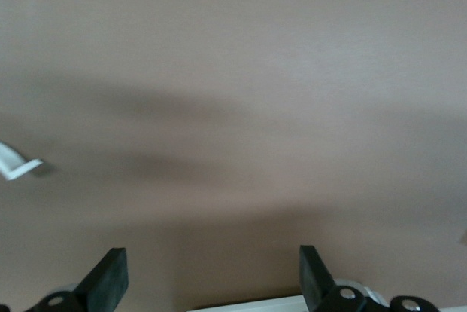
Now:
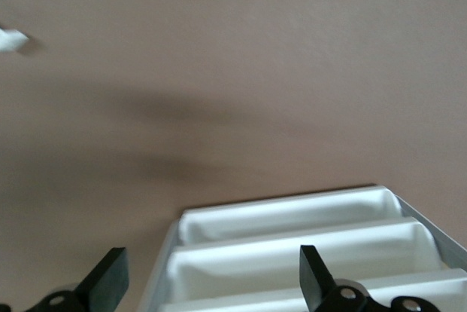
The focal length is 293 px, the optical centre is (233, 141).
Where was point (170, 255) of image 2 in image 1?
out of view
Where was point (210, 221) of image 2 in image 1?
out of view
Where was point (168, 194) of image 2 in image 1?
[166, 295]
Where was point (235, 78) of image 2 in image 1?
[229, 196]
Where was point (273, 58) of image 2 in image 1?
[264, 179]
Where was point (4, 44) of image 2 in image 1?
[21, 173]
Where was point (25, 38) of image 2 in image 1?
[39, 164]
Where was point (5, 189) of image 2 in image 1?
[9, 293]
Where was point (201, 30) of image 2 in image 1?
[200, 157]
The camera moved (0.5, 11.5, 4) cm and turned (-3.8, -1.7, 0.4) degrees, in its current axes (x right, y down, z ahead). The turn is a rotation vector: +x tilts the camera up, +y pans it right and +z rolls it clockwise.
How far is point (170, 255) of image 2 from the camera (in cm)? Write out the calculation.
In image 1: out of view, so can't triangulate
Depth ≈ 30.4 cm
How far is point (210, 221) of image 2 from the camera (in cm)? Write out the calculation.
In image 1: out of view, so can't triangulate
Depth ≈ 35.9 cm
